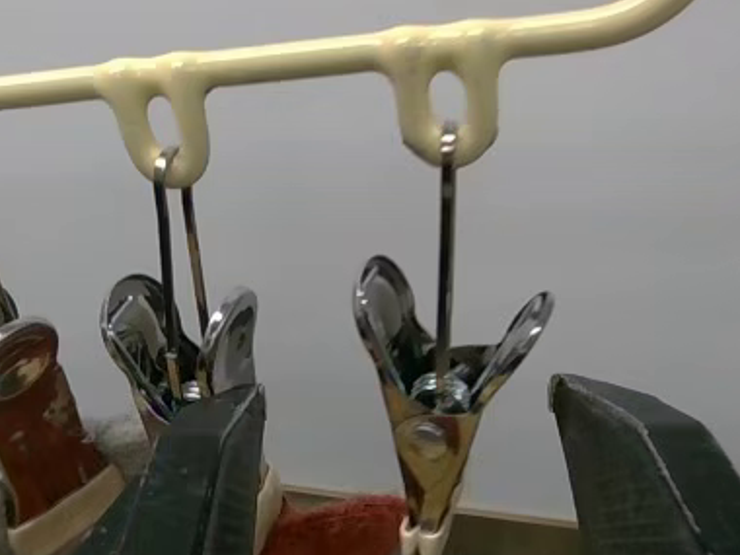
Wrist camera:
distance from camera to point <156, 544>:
7 cm
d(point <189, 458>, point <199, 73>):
10 cm
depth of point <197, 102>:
16 cm
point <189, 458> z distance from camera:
8 cm
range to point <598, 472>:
9 cm
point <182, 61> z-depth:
16 cm
